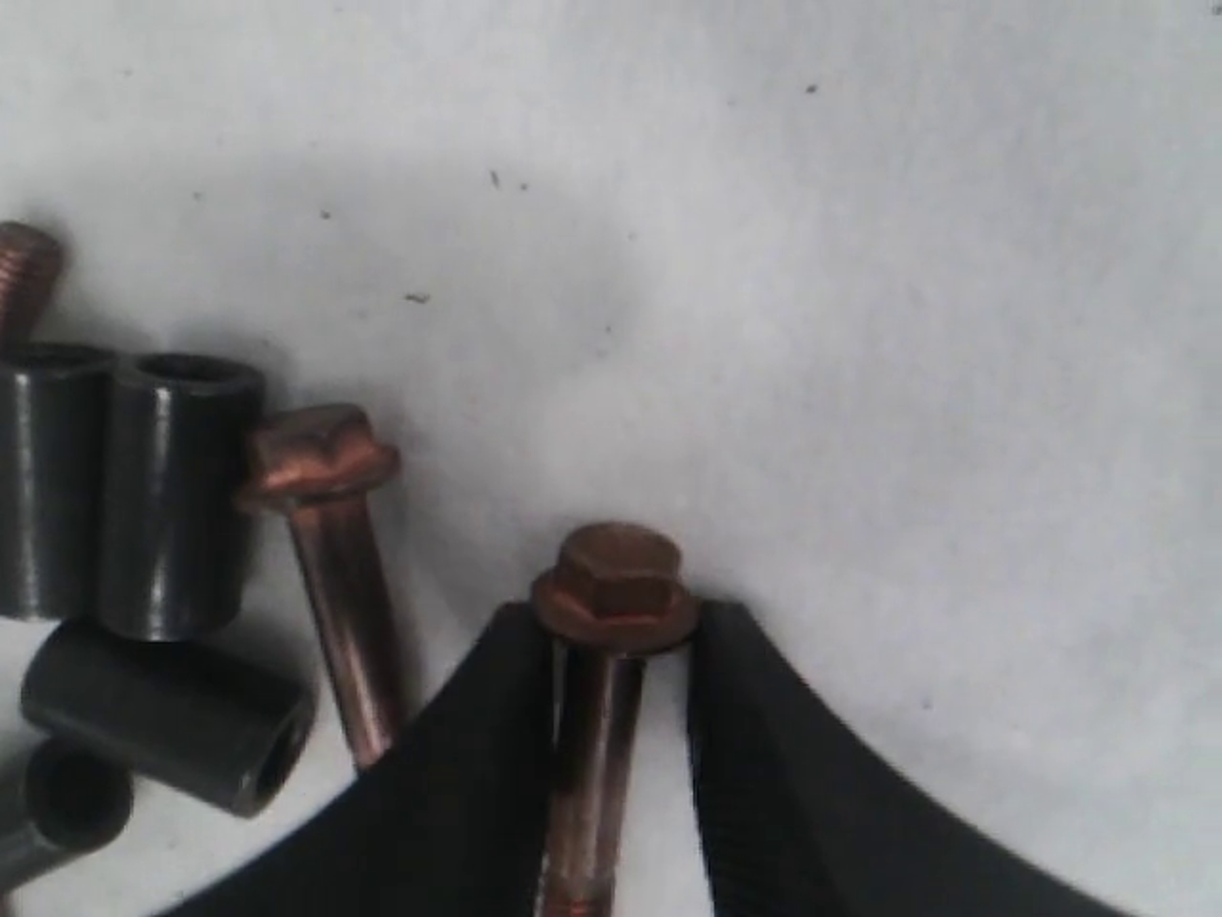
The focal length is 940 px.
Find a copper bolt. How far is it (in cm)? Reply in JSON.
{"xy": [31, 256], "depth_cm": 12.3}
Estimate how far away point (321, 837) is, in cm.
6.9
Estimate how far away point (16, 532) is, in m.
0.119
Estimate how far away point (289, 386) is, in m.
0.126
